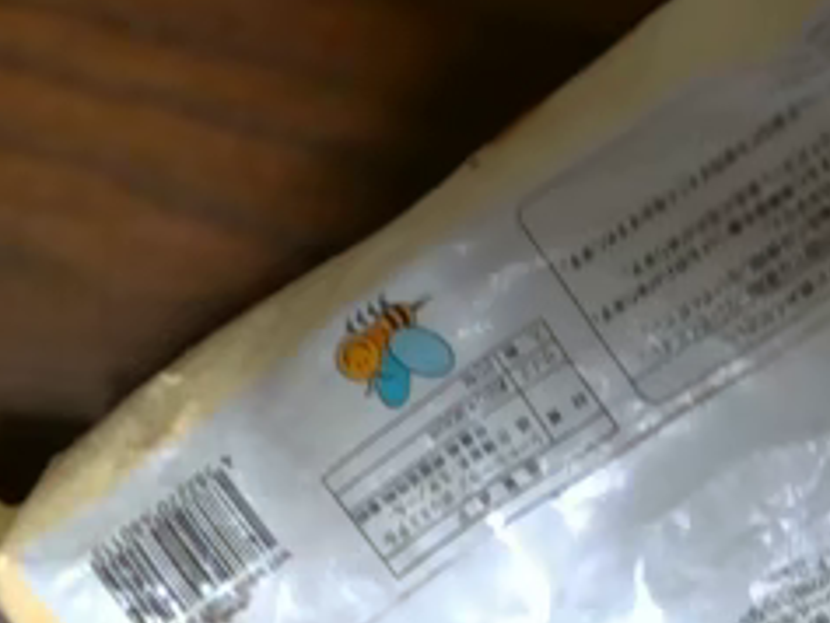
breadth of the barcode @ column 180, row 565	2.4 centimetres
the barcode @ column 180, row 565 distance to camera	16.8 centimetres
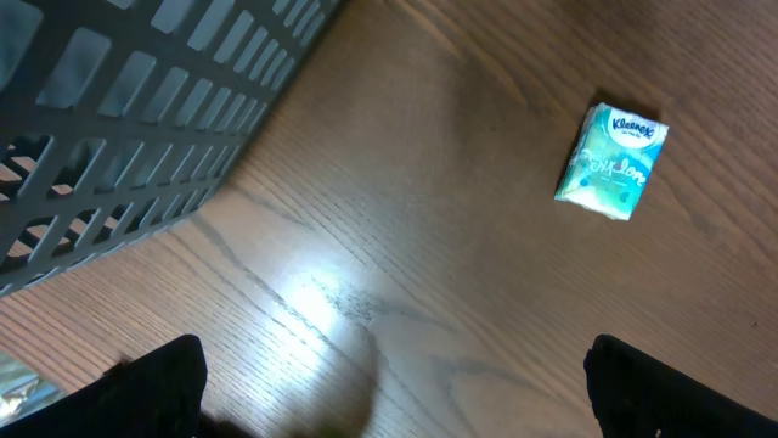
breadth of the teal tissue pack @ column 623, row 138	5.3 centimetres
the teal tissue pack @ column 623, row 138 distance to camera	28.0 centimetres
